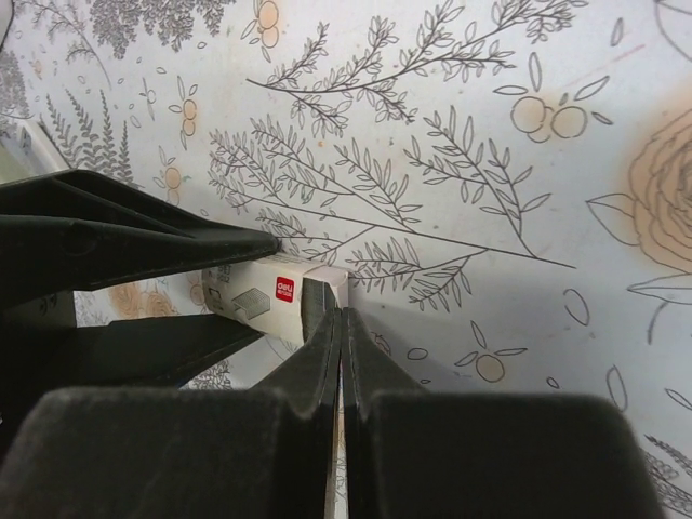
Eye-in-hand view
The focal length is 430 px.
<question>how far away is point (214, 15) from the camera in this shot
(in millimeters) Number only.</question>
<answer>174</answer>
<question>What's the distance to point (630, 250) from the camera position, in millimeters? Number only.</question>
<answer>107</answer>
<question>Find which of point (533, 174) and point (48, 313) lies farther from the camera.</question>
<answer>point (48, 313)</answer>
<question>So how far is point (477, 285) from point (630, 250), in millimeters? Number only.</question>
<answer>42</answer>
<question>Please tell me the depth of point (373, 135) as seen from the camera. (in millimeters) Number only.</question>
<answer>143</answer>
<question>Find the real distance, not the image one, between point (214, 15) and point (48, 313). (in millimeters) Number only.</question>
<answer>133</answer>
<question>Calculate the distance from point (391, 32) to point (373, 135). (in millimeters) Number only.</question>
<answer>31</answer>
